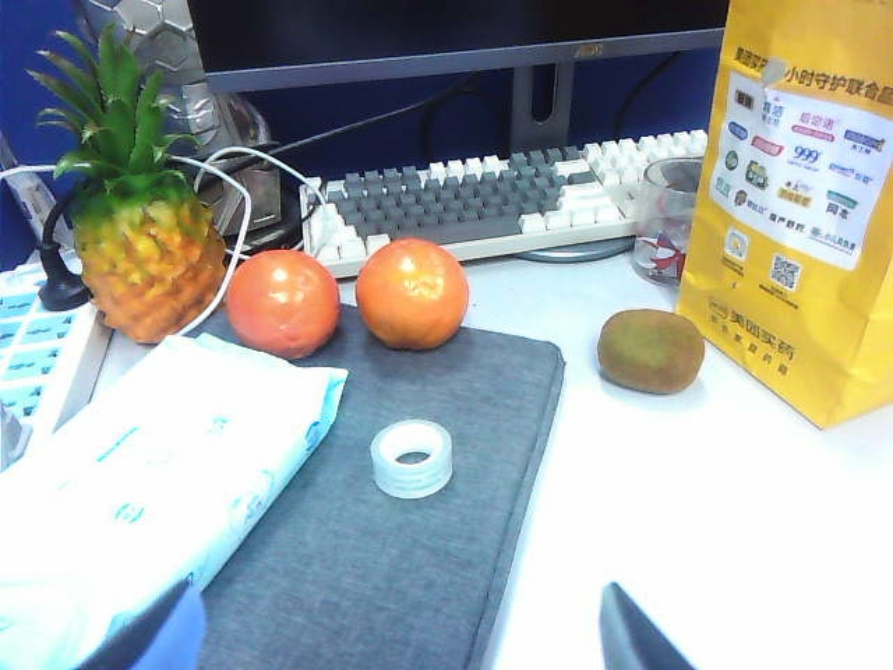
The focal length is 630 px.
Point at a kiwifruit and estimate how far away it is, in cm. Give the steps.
Pixel: (652, 351)
Edges: (597, 342), (702, 360)
Size in the image = sqrt((702 - 597)^2 + (360 - 342)^2) = 107 px
Physical size: about 7.0 cm
Distance = focal length * physical size / size in the image = 630 * 7.0 / 107 = 41.2 cm
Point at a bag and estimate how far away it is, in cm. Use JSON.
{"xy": [809, 210], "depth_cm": 37.3}
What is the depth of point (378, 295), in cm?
42.5
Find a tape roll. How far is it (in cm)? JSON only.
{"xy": [412, 458], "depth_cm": 37.5}
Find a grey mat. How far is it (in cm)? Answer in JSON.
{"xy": [378, 560], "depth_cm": 32.6}
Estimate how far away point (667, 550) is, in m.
0.352
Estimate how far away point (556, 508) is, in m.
0.376
